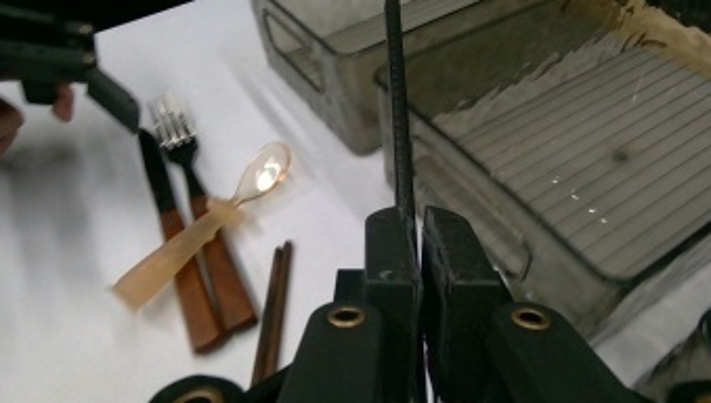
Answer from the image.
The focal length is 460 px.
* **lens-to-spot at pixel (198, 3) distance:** 47.8 centimeters
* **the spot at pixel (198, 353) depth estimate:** 22.5 centimeters
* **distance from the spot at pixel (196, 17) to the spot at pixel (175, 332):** 34.2 centimeters
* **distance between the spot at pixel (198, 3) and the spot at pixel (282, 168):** 29.7 centimeters
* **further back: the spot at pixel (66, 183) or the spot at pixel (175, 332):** the spot at pixel (66, 183)
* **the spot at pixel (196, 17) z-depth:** 45.8 centimeters
